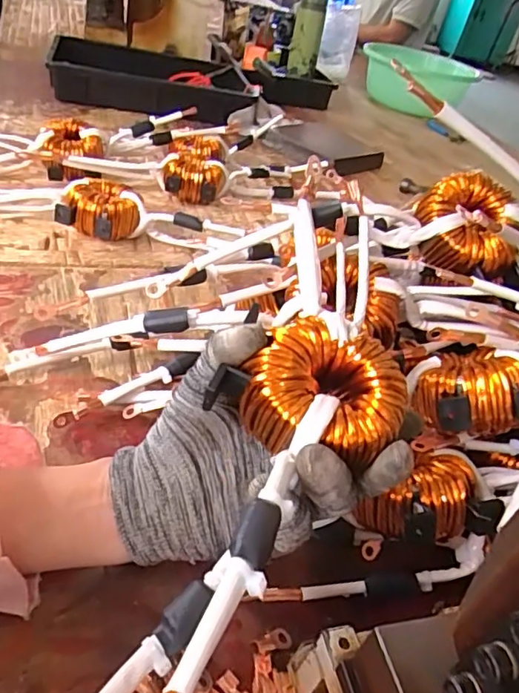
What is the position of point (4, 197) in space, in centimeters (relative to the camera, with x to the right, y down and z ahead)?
(-27.4, -16.0, 59.5)

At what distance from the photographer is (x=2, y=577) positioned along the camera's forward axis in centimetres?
26.8

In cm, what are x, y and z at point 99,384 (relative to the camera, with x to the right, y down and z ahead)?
(-12.8, 3.1, 44.1)

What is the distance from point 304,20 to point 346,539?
1.137 m

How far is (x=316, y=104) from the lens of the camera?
118.8 cm

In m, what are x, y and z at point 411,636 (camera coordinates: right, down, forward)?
(0.064, 0.121, 0.231)

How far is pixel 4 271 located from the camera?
52.9 cm

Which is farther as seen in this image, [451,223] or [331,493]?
[451,223]

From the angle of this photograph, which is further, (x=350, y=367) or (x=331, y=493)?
(x=350, y=367)

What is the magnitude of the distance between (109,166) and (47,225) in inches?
5.07

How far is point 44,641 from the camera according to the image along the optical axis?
289 mm

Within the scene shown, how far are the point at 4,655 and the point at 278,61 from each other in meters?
1.344

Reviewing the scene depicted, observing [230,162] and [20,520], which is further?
[230,162]

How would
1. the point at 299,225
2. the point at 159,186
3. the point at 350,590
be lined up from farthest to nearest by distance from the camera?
the point at 159,186, the point at 299,225, the point at 350,590

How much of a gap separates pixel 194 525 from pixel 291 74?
45.38 inches

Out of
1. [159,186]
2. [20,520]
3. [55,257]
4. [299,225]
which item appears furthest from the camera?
[159,186]

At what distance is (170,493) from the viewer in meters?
0.277

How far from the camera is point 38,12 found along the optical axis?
139.3 cm

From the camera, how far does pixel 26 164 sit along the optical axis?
68.5 centimetres

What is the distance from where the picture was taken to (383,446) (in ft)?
0.857

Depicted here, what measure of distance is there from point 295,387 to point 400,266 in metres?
0.219

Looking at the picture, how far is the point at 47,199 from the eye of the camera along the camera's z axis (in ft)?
1.960

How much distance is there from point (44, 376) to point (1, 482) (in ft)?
0.513
